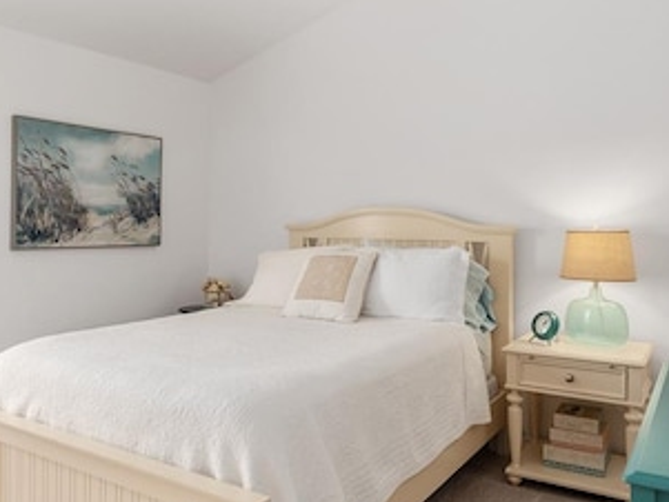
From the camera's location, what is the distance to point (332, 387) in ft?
6.51

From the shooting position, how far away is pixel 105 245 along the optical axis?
13.3 ft

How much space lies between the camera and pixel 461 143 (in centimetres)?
349

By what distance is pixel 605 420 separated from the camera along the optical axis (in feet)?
9.82

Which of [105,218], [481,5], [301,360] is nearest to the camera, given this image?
[301,360]

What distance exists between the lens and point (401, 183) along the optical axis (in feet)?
12.2

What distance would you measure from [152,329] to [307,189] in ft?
5.58

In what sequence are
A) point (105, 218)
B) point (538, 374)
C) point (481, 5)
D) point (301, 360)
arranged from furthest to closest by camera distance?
point (105, 218) > point (481, 5) > point (538, 374) > point (301, 360)

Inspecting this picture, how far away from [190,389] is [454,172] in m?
2.19

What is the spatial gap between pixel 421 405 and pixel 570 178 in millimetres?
1545

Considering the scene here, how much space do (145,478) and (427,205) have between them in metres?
2.32

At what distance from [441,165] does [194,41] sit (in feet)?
6.11

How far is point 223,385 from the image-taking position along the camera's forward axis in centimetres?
189

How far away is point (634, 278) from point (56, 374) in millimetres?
2455

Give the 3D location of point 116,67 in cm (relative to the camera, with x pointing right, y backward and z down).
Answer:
(-143, -405, -123)

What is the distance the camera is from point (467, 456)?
290 centimetres

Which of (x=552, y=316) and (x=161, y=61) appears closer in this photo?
(x=552, y=316)

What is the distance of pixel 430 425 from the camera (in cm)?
244

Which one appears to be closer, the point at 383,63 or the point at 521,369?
the point at 521,369

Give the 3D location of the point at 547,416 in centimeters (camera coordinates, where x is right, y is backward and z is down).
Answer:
(117, -323, 90)

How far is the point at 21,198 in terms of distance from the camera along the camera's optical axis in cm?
360

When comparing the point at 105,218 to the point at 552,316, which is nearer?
the point at 552,316

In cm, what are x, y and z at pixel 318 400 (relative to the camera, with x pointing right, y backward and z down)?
(-4, -191, 46)
